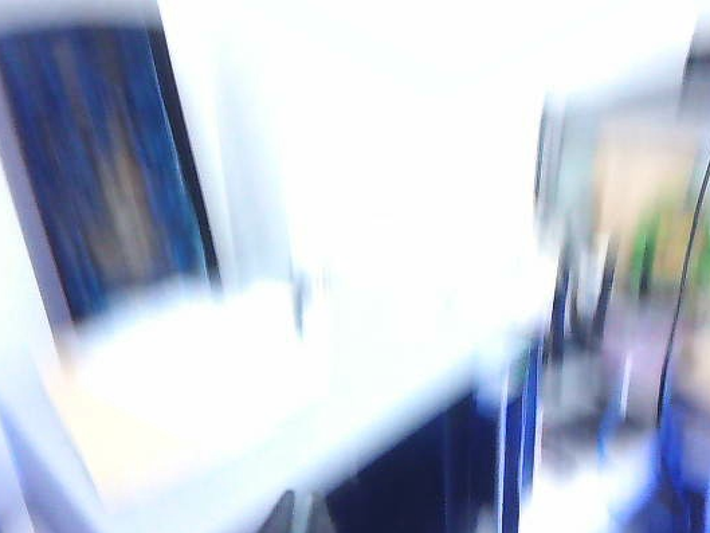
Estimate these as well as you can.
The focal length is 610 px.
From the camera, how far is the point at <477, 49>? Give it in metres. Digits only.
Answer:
1.038
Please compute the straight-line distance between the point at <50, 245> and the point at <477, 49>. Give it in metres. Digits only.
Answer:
0.736
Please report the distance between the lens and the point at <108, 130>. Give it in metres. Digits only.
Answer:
0.819
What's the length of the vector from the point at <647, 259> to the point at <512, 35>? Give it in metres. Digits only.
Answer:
0.467
